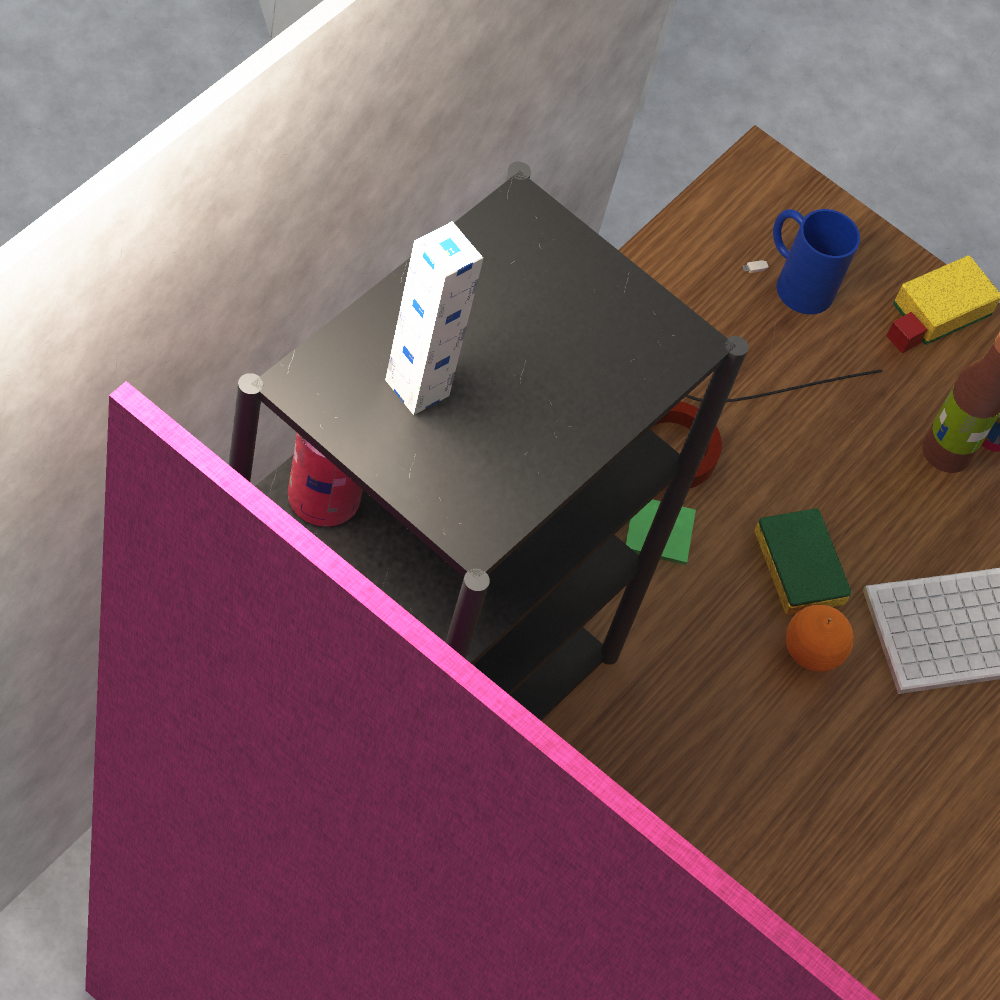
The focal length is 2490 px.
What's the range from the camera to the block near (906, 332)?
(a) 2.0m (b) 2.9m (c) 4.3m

b

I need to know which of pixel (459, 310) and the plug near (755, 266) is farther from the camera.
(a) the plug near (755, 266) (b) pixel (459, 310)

a

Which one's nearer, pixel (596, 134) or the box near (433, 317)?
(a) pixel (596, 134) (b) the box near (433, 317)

b

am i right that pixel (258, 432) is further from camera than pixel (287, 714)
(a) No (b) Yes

b

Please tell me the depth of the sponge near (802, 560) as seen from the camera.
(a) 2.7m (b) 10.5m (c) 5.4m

a

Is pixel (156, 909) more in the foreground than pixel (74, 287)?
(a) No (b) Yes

a

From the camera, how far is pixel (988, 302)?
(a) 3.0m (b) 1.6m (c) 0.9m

a

